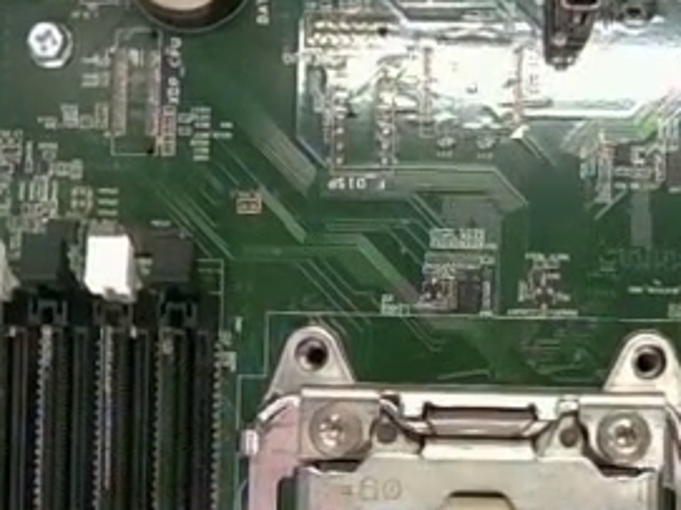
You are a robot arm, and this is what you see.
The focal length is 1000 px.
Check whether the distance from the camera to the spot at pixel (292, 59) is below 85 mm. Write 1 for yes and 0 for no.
0
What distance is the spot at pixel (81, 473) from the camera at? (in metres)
0.166 m
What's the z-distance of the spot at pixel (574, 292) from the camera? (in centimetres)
16.6 cm
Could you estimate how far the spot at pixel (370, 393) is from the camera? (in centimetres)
16.1 cm
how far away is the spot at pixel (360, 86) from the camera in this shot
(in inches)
6.9 in
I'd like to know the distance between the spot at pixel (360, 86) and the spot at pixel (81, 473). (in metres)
0.080 m
